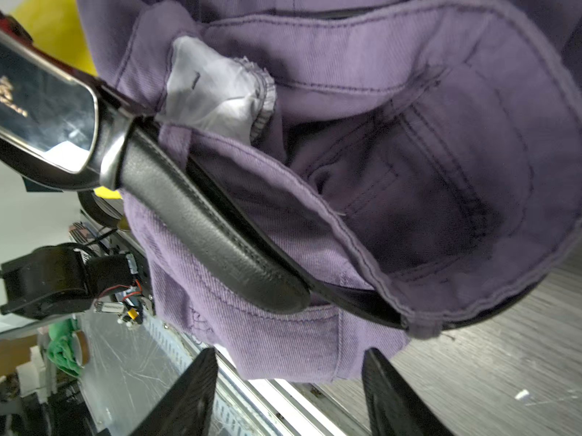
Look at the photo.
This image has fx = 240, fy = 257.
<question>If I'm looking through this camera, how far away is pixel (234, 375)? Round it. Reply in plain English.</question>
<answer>Its depth is about 31 centimeters.</answer>
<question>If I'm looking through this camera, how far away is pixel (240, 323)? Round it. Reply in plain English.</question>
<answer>Its depth is about 13 centimeters.</answer>
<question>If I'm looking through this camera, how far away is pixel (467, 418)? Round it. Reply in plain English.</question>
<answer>Its depth is about 16 centimeters.</answer>
